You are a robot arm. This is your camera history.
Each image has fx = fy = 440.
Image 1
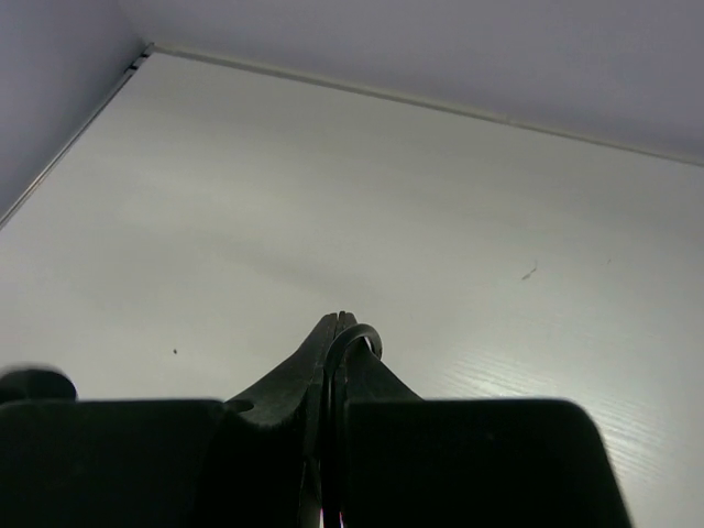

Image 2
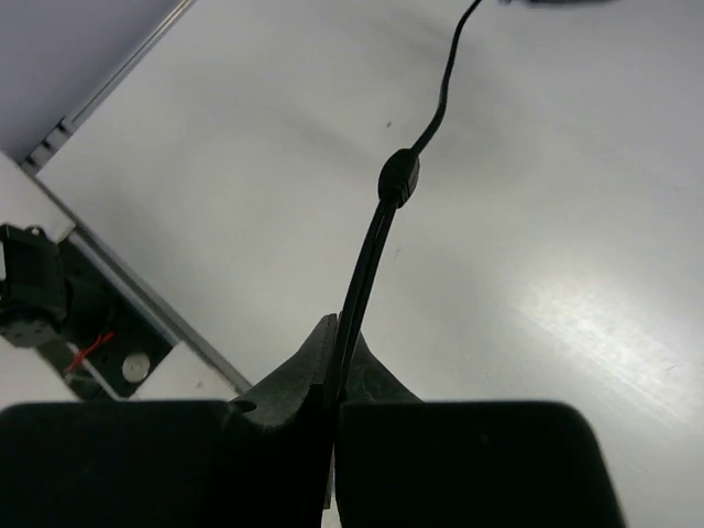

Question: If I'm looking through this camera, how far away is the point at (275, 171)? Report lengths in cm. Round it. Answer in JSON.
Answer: {"estimate_cm": 48}

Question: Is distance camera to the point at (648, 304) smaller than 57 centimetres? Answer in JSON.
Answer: {"estimate": true}

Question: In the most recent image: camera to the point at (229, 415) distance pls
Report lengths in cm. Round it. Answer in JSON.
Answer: {"estimate_cm": 3}

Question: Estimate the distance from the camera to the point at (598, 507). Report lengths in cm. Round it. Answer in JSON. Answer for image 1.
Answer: {"estimate_cm": 3}

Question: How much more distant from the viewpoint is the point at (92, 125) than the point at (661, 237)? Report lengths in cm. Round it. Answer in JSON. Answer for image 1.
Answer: {"estimate_cm": 21}

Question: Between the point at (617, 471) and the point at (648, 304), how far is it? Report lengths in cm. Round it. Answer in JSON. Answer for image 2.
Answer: {"estimate_cm": 14}

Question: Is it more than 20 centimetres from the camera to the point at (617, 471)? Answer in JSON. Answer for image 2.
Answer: {"estimate": true}

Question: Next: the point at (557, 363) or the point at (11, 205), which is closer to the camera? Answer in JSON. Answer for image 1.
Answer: {"estimate": "point at (557, 363)"}

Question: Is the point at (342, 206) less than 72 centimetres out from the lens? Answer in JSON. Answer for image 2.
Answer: {"estimate": true}

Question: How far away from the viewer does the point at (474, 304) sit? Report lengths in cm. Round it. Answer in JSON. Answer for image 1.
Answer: {"estimate_cm": 44}

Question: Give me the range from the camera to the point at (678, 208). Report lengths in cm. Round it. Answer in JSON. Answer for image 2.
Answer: {"estimate_cm": 39}

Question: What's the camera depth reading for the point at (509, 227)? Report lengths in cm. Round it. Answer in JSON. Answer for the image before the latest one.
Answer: {"estimate_cm": 47}

